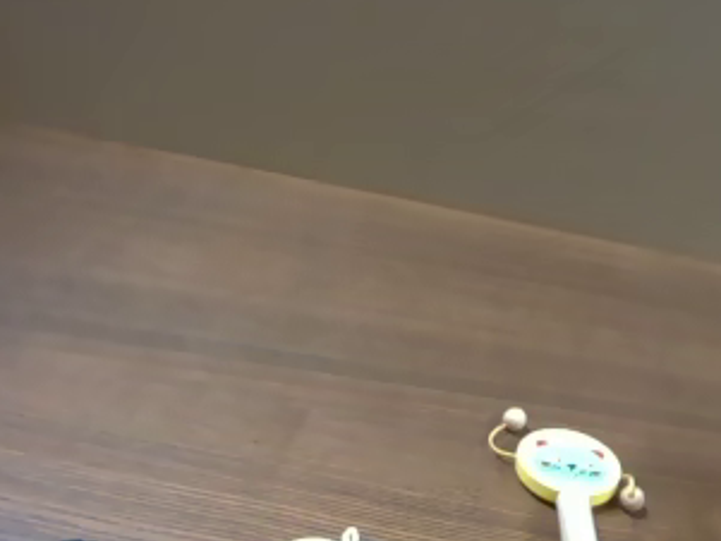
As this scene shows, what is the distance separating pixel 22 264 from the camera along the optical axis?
47.8 centimetres

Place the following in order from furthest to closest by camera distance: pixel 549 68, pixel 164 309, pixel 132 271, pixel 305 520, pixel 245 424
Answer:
pixel 549 68
pixel 132 271
pixel 164 309
pixel 245 424
pixel 305 520

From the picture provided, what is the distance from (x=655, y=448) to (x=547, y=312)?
0.132 m

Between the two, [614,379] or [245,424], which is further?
[614,379]

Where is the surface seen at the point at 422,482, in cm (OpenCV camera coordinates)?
(2.9, 9.6, 34.8)

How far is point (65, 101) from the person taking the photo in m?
0.651

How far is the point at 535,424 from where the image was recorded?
1.284ft

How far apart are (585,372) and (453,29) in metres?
0.267

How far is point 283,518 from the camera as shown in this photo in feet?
1.065

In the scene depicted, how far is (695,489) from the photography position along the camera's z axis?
357 mm

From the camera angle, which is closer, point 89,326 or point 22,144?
point 89,326

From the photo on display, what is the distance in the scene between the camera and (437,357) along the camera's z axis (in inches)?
17.18

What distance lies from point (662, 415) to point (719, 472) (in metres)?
0.048

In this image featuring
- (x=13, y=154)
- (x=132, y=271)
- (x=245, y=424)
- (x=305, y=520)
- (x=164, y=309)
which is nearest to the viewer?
(x=305, y=520)

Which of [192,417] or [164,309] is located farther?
[164,309]

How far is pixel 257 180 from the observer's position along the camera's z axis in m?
0.622

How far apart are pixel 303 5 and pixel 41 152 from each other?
0.727 feet

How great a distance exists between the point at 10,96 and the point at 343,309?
359mm

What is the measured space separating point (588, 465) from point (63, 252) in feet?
1.088

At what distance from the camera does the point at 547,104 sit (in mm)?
565

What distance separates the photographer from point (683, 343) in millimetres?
476

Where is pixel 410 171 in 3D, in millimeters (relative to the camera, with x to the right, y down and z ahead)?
(41, -77, 613)

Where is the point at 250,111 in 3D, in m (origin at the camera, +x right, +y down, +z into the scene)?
(-0.081, -0.121, 0.621)
